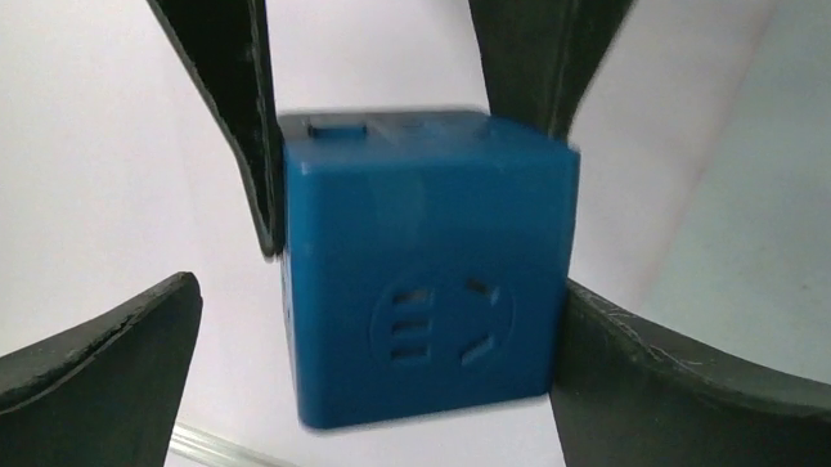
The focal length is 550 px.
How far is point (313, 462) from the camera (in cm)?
84.6
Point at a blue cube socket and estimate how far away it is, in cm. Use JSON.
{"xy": [434, 191], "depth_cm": 10.4}
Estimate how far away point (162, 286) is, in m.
0.128
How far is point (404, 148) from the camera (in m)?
0.109
